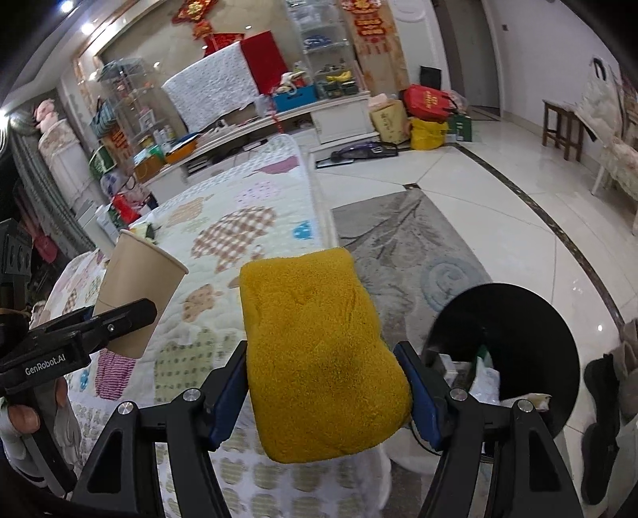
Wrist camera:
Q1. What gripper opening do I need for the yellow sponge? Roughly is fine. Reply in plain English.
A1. Just about 6 cm.

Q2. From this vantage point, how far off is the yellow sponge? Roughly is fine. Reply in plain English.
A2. It's about 9 cm away.

